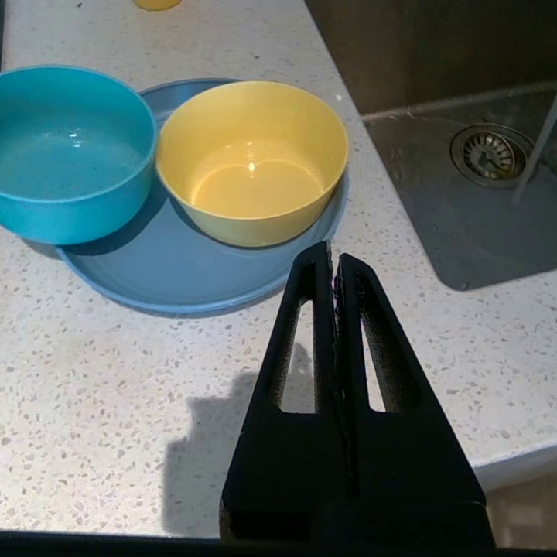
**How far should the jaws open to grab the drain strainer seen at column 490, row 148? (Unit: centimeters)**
I'd put it at 9.6 cm.

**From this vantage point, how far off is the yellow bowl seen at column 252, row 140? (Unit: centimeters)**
36.4 cm.

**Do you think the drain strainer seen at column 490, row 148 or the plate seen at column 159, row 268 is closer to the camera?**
The plate is the nearer one.

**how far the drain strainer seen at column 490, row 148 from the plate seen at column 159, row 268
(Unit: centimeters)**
Approximately 51.8 cm.

